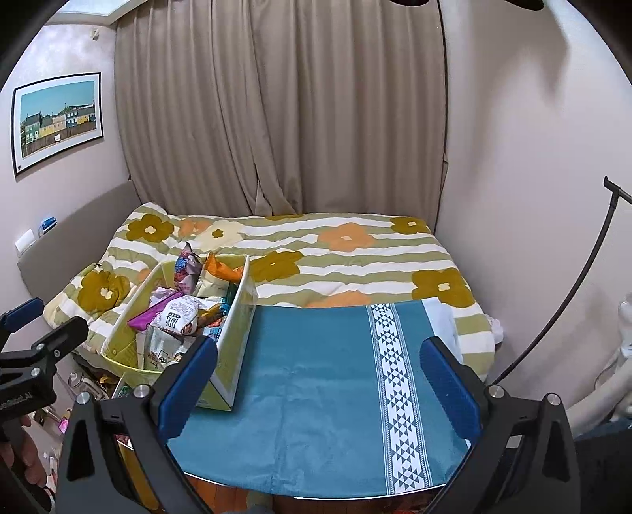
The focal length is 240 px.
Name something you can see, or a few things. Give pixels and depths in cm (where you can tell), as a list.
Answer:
- table (309, 402): 37.5 cm
- teal cloth (336, 395): 38.6 cm
- black cable (572, 292)

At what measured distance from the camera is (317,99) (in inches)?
41.74

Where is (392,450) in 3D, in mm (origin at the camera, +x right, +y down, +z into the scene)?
(123, 289, 296)

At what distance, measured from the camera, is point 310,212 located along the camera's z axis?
5.029ft

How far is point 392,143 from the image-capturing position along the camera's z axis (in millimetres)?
1288

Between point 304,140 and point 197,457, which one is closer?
point 197,457

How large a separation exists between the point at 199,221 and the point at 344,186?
0.94m

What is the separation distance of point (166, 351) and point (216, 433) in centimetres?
15.6

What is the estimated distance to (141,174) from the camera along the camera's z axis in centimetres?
126.8

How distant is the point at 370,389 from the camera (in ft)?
1.29

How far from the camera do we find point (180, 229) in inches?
50.37

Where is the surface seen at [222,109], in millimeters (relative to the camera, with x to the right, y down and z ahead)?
(-509, -881, 1044)

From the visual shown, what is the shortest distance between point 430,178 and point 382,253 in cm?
72.3

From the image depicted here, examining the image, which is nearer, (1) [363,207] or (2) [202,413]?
(2) [202,413]

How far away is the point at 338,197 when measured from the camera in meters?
1.47

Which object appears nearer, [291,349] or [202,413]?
[202,413]

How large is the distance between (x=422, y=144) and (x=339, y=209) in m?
0.69

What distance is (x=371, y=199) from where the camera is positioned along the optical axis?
149.1 cm
